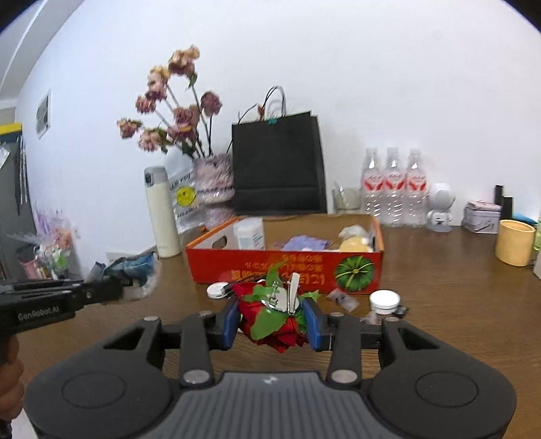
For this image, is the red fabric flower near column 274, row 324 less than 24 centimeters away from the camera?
Yep

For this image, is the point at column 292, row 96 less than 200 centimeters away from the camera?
Yep

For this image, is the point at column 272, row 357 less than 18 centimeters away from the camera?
Nope

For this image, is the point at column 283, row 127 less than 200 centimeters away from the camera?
Yep

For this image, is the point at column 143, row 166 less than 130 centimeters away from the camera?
Yep

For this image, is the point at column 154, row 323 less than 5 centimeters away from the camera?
Nope

